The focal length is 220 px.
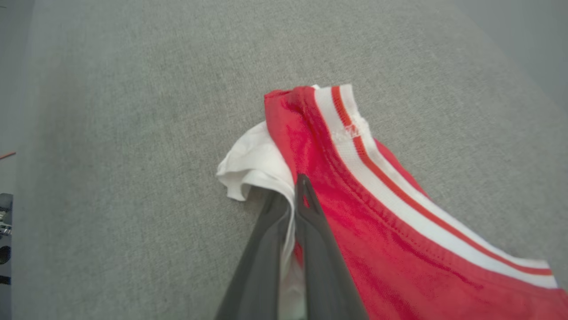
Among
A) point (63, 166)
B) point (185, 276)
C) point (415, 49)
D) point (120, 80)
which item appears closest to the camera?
point (185, 276)

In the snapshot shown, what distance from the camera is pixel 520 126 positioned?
16.5 cm

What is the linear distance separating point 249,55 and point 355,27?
0.10m

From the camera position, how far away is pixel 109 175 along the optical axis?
13.8cm

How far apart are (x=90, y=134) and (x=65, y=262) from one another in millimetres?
84

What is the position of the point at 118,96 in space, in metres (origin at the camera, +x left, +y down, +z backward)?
(0.125, -0.048, -0.161)

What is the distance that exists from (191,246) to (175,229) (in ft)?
0.05

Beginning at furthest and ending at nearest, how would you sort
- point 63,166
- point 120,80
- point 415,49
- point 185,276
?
point 415,49 > point 120,80 > point 63,166 > point 185,276

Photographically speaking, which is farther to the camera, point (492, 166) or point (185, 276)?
point (492, 166)

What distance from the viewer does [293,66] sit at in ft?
0.56

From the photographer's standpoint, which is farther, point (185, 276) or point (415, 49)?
point (415, 49)

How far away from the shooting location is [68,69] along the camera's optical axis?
0.577 ft

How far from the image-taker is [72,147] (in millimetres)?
147

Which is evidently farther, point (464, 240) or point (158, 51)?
point (158, 51)

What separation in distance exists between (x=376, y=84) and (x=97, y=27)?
25.4cm

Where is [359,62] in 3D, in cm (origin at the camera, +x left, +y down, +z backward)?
(-6.2, -8.0, -17.6)

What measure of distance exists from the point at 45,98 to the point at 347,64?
0.809 ft

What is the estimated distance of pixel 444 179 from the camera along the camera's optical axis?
0.454ft

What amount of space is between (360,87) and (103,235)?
0.643ft

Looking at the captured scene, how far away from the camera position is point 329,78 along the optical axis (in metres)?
0.17

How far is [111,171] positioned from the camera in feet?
0.46

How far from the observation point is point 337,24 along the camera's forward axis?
0.20 meters

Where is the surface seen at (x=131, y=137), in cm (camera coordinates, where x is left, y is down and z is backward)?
(10.4, -1.5, -14.7)
